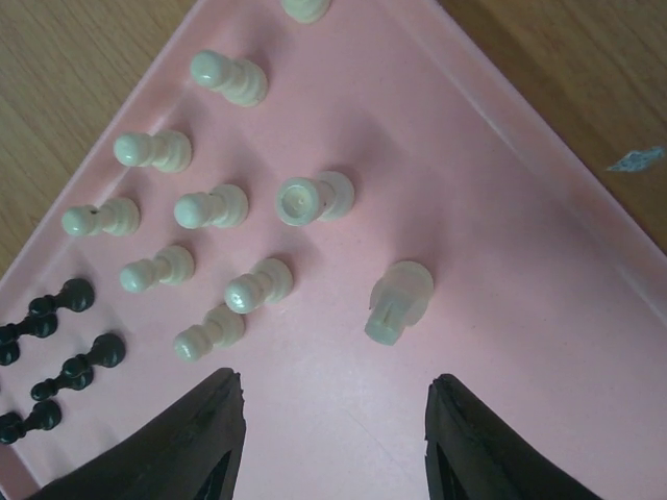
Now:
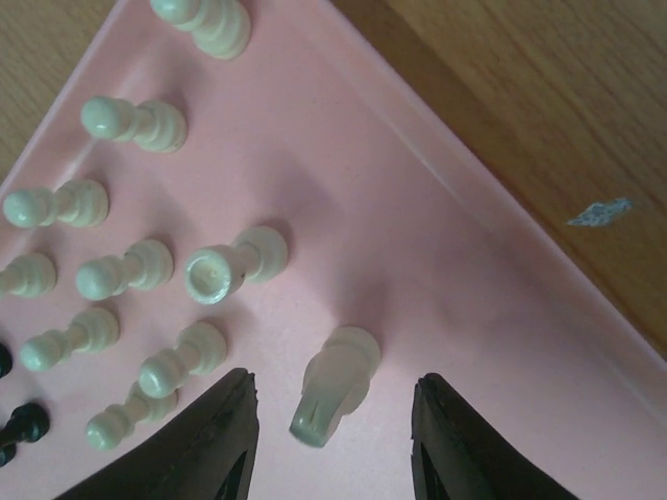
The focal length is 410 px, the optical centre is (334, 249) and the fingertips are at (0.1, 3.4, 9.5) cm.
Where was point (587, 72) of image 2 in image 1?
[631, 34]
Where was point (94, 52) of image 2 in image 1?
[193, 15]
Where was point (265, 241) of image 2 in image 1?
[337, 182]
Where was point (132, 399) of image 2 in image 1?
[209, 323]
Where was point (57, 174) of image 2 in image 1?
[148, 126]
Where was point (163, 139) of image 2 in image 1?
[249, 92]
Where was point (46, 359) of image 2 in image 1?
[140, 283]
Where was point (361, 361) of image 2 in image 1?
[421, 285]
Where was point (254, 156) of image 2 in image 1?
[328, 110]
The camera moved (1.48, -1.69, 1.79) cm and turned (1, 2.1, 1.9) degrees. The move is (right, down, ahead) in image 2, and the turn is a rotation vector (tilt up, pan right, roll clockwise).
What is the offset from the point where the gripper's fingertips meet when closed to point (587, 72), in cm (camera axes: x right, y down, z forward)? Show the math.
In image 1: (631, 34)
Lens distortion: small
With the camera's turn undone = (631, 34) rotated by (-1, -2.1, -1.9) degrees = (599, 39)
Parallax in y = 39 - 72 = -33 px
Pixels from centre = 39 - 249 = -210 px
Depth = (focal length * move down - pixels from centre * move ahead) / parallax = (410 * (-1.69) - (-210) * 1.79) / (-33) = (-692.9 - (-375.9)) / (-33) = -317 / (-33) = 9.6 cm
Right of the camera = (x - centre x) * depth / focal length = (587 - 334) * 9.6 / 410 = 5.9 cm
Down from the camera = (y - centre y) * depth / focal length = (72 - 249) * 9.6 / 410 = -4.1 cm
Offset = (right, down, depth) - fingertips = (5.9, -4.1, 9.6) - (0.1, 3.4, 9.5) = (5.8, -7.5, 0.1) cm
Between the fingers? no
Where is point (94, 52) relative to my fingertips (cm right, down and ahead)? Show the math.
In image 1: (193, 15)
Lens distortion: small
With the camera's turn undone = (193, 15) rotated by (-1, -2.1, -1.9) degrees = (170, 26)
Parallax in x = 170 - 94 = 76 px
Pixels from centre = 170 - 334 = -164 px
Depth = (focal length * move right - pixels from centre * move ahead) / parallax = (410 * 1.48 - (-164) * 1.79) / 76 = (606.8 - (-293.56)) / 76 = 900.36 / 76 = 11.8 cm
Right of the camera ~ -7.0 cm
Down from the camera ~ -5.8 cm
Offset = (right, down, depth) - fingertips = (-7.0, -5.8, 11.8) - (0.1, 3.4, 9.5) = (-7.1, -9.2, 2.3) cm
Between the fingers? no
